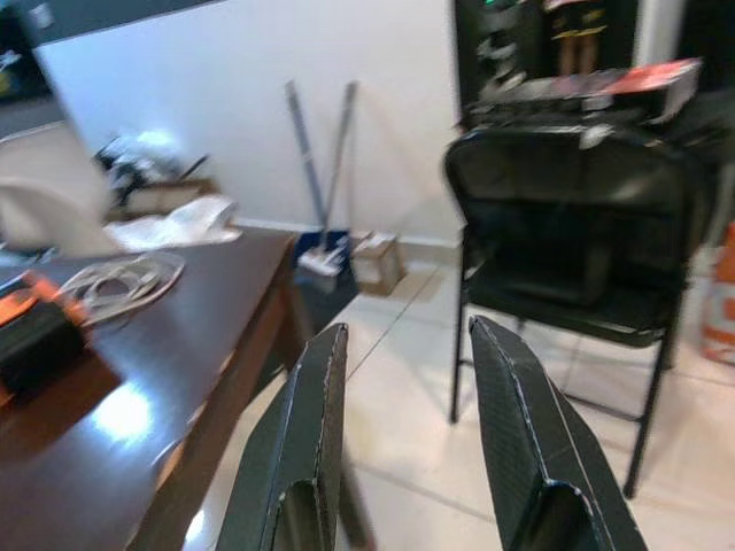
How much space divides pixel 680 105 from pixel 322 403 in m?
1.027

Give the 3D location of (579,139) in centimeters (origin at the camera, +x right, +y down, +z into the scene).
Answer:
(34.8, -22.4, 77.5)

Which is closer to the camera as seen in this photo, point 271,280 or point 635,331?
point 271,280

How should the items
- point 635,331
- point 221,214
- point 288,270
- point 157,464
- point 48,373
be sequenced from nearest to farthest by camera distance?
point 157,464, point 48,373, point 288,270, point 635,331, point 221,214

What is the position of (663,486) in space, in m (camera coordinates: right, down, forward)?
(0.586, 0.425, 0.929)

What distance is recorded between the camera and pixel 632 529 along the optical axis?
0.229ft

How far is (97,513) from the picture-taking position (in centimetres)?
28.7

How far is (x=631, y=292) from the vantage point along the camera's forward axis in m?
0.882

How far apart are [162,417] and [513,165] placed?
0.728 metres

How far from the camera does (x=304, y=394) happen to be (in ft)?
0.281

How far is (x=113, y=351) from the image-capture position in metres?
0.444

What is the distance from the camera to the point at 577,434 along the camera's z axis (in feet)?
0.244

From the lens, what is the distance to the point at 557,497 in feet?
0.221

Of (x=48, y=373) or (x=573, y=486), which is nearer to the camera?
(x=573, y=486)

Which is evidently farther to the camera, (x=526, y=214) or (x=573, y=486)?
(x=526, y=214)

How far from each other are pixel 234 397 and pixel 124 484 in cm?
12.7

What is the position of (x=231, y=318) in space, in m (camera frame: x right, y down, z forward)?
(-0.138, 0.044, 0.463)

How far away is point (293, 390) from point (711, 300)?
4.612 feet

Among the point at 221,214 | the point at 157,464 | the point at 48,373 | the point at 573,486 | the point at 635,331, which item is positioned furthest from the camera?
the point at 221,214

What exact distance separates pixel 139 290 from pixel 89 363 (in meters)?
0.125

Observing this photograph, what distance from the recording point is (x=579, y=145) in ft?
2.563

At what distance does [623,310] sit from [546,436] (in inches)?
35.10

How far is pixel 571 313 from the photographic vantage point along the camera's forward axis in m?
0.873
